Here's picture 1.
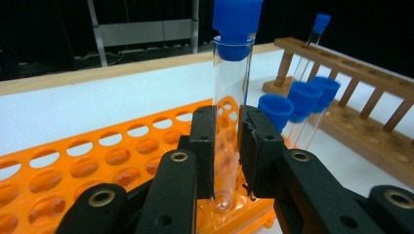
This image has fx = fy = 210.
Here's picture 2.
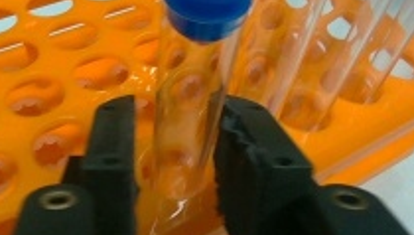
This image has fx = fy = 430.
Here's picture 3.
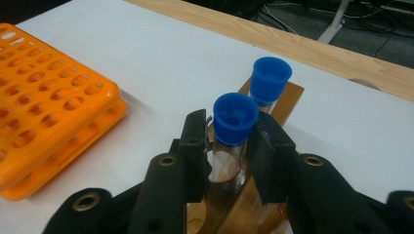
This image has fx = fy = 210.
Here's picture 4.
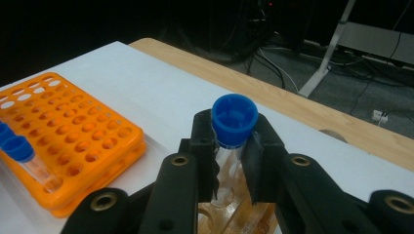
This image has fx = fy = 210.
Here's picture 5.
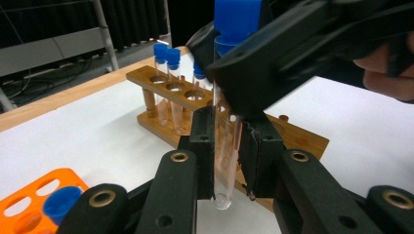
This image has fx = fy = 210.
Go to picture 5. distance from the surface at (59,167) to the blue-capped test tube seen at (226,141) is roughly 26.6 centimeters
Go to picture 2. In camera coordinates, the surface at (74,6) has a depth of 15.8 centimeters.
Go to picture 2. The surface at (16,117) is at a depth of 11.9 centimeters.
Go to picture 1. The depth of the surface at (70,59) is 140.7 centimeters.
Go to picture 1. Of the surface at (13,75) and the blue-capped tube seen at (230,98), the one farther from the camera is the surface at (13,75).
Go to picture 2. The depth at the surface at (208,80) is 7.2 centimeters.
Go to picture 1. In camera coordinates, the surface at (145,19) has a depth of 189.9 centimeters.
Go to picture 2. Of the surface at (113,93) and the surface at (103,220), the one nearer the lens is the surface at (103,220).
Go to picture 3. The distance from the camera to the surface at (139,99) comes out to 25.6 centimeters.
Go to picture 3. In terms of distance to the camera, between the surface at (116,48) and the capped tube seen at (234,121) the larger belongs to the surface at (116,48).
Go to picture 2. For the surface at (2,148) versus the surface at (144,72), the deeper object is the surface at (144,72).
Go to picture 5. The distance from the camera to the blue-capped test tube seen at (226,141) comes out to 8.3 centimeters.
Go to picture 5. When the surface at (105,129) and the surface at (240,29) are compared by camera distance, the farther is the surface at (105,129).
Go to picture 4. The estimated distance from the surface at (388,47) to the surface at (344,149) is 136.4 centimeters.
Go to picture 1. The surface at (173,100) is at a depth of 31.2 centimeters.
